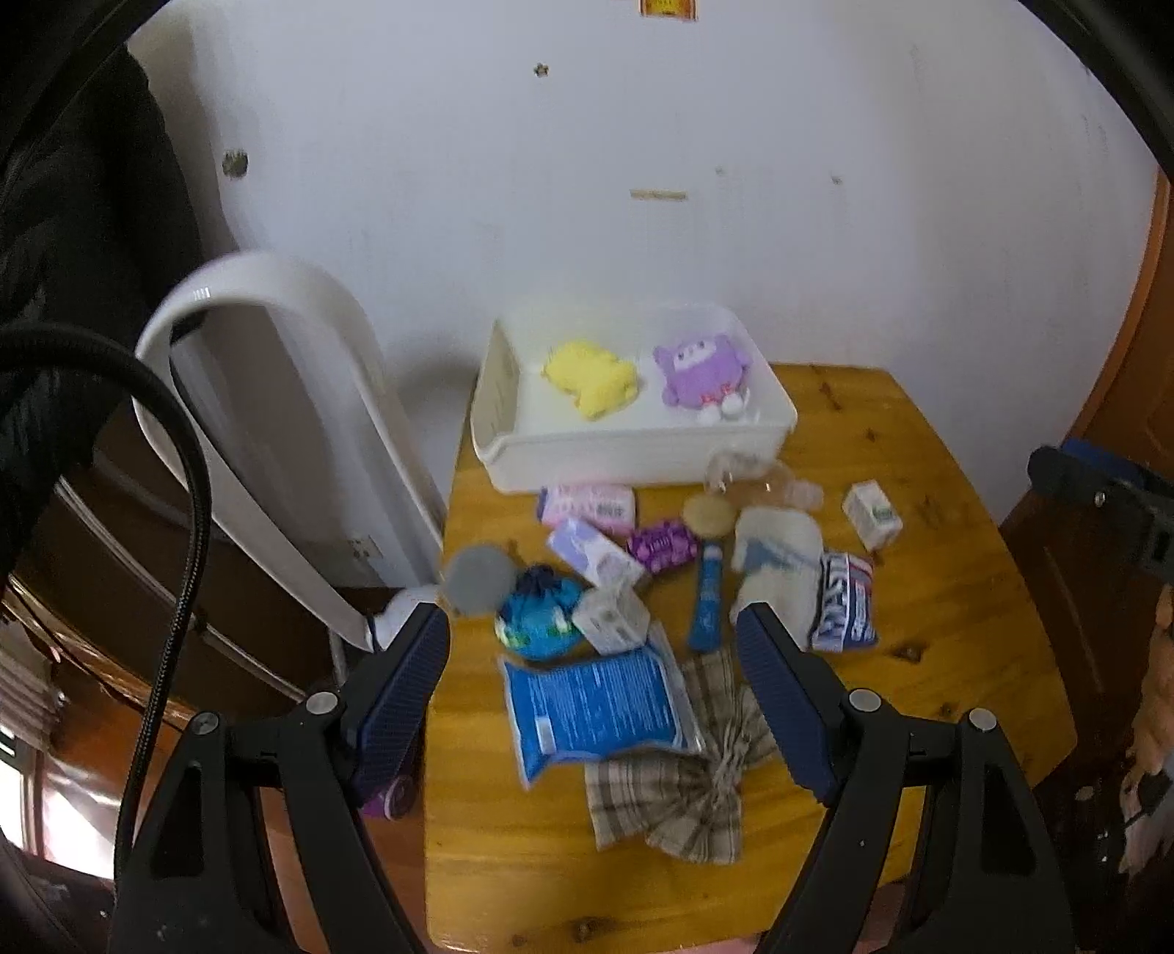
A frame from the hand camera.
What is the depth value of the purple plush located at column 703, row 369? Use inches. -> I'd say 19.5 in.
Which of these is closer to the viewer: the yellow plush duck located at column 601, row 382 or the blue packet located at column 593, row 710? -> Closer: the blue packet
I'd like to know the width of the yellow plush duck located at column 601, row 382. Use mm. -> Looks like 67 mm.
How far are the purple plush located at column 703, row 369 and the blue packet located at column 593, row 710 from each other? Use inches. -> Around 15.3 in, point to point.
